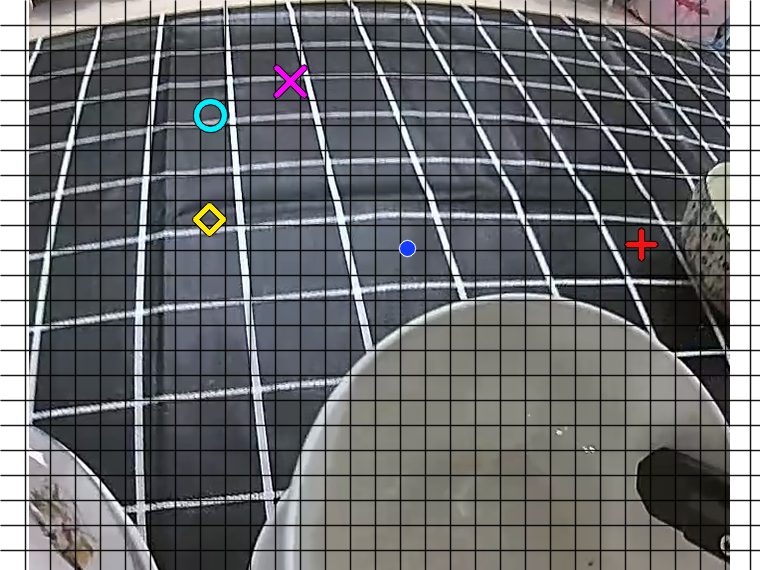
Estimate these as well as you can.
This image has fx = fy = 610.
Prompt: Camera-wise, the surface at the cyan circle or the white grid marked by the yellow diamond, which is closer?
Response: white grid marked by the yellow diamond

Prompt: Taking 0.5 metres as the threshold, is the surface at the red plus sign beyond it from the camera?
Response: Nope

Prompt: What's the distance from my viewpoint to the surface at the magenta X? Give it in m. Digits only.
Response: 0.373

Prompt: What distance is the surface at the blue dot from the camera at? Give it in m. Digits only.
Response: 0.292

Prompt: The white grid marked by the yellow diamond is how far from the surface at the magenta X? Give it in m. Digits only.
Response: 0.132

